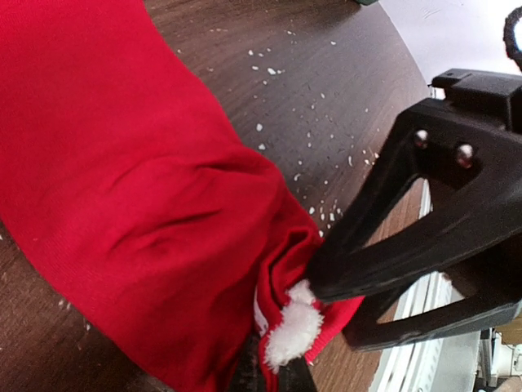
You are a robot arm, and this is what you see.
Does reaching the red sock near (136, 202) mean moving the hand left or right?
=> Easy: left.
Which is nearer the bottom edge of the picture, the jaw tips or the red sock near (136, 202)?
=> The jaw tips are nearer the bottom of the picture than the red sock near (136, 202).
